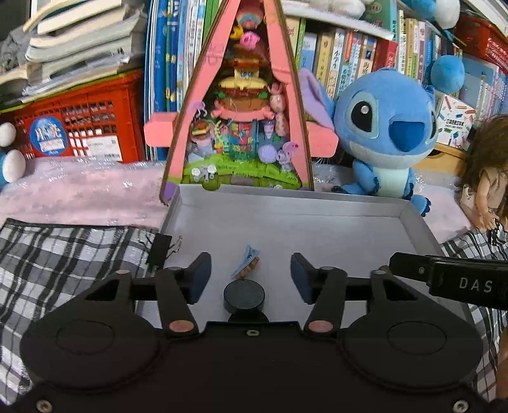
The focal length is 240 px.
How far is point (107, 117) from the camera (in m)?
0.274
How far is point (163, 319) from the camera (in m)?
0.061
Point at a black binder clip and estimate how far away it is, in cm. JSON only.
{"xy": [162, 249], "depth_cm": 18.1}
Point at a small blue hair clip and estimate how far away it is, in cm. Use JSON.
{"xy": [246, 262], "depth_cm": 20.7}
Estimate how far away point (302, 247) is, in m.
0.232
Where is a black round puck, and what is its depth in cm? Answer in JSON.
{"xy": [243, 297], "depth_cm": 17.4}
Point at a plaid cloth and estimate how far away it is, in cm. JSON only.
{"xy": [73, 254], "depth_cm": 19.1}
